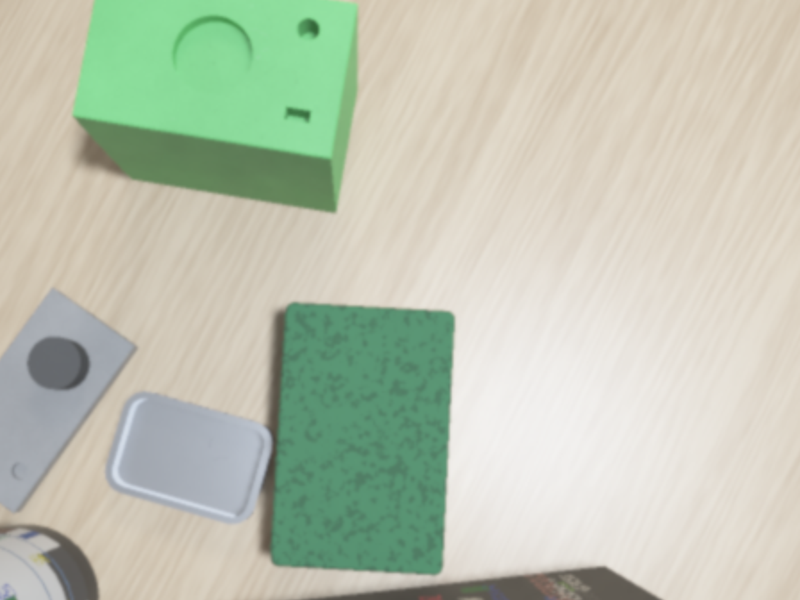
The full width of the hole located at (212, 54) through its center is 1.2 in.
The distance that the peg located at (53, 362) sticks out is 0.5 in.
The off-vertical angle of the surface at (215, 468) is 90°.
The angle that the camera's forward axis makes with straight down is 9°.
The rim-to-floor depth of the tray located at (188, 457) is 0.3 in.
